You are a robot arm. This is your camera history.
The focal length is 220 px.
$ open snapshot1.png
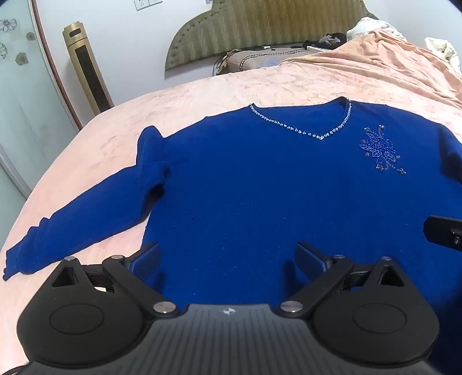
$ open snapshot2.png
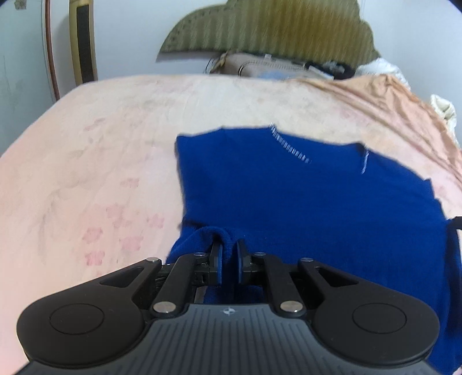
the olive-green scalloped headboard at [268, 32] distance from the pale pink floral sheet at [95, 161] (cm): 143.1
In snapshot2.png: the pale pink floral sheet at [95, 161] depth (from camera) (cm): 26.4
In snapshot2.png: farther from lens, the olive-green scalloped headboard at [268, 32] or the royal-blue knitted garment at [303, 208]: olive-green scalloped headboard
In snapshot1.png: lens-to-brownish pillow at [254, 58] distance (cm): 94.8
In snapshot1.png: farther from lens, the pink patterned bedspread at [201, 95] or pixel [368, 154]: pink patterned bedspread at [201, 95]
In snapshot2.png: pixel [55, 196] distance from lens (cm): 21.0
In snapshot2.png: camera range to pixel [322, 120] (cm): 44.0
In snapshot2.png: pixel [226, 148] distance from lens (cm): 30.3
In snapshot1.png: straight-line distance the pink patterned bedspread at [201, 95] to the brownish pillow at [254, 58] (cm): 64.2
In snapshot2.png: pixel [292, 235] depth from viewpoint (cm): 20.4
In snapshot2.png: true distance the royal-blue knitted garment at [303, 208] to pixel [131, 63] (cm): 136.0
